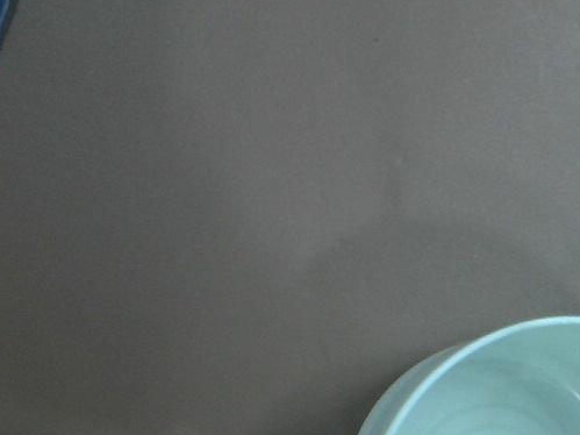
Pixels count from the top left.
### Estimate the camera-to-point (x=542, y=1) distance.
around 7.2 inches

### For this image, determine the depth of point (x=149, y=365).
around 6.8 inches

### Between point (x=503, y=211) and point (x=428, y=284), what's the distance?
around 1.4 inches

